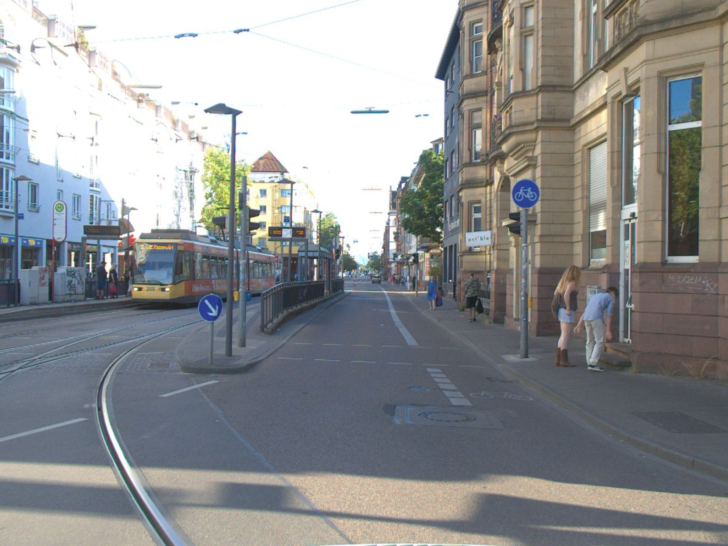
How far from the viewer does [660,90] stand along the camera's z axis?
12193 millimetres

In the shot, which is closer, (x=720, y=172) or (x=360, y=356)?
(x=720, y=172)

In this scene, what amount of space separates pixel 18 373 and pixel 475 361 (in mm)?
8535

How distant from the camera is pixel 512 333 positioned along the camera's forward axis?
21.7 metres

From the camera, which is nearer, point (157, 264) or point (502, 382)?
point (502, 382)

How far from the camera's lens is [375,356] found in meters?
14.9

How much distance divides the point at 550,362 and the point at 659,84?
5.12 m

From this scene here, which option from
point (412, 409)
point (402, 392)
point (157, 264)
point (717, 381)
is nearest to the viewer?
point (412, 409)

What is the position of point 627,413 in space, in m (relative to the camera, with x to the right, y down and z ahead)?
(2.92, 1.49, 8.17)

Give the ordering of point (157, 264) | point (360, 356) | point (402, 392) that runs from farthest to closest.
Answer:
1. point (157, 264)
2. point (360, 356)
3. point (402, 392)

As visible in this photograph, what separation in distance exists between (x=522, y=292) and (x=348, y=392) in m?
14.2

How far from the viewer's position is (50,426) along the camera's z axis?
655 cm

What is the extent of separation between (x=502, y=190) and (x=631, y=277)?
43.2 ft

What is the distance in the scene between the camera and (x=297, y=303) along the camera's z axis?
1120 inches

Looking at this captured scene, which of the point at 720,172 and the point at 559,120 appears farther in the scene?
the point at 559,120

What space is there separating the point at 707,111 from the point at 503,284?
1493 cm

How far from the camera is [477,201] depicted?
33.6 metres

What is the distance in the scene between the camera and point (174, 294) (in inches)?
1279

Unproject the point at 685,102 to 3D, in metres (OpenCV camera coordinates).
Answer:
(6.06, -3.06, 13.82)

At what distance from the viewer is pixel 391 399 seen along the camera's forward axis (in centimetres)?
910

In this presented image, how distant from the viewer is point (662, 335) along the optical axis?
11.6 m

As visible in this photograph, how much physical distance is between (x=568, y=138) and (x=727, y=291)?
9.56 m

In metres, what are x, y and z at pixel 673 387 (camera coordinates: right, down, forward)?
(4.14, 1.46, 9.83)
